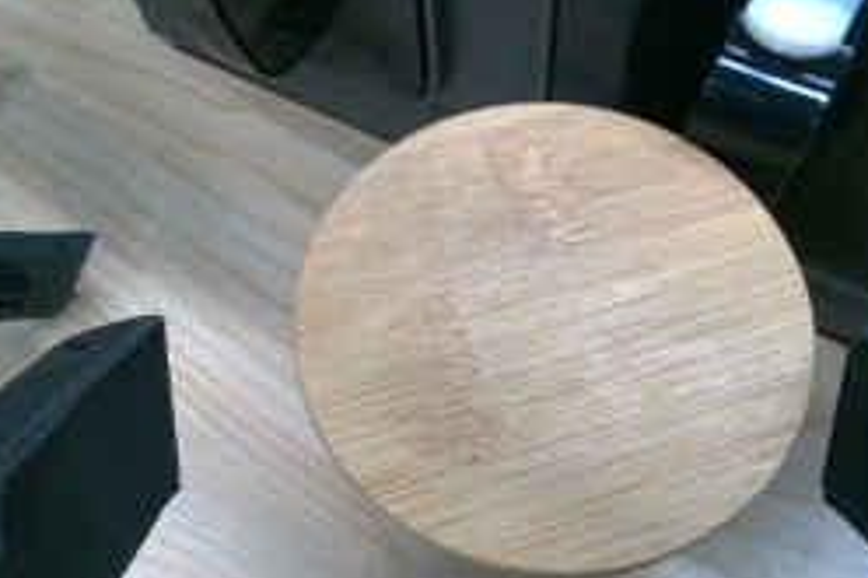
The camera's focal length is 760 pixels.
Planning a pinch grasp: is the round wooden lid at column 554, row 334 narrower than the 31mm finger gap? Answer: no
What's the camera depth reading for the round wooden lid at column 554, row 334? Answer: Roughly 100mm.
